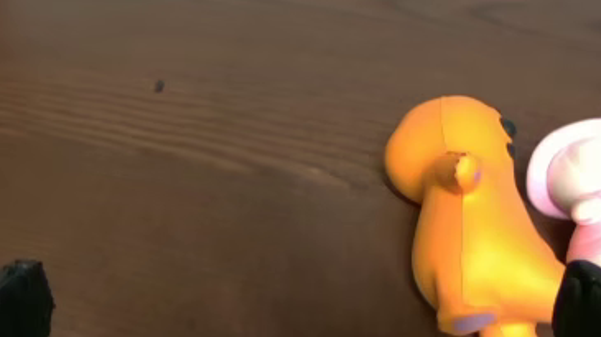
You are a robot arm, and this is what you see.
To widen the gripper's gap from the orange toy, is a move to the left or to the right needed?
left

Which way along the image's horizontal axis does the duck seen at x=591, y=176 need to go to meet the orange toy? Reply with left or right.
left

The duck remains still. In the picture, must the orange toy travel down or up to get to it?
up

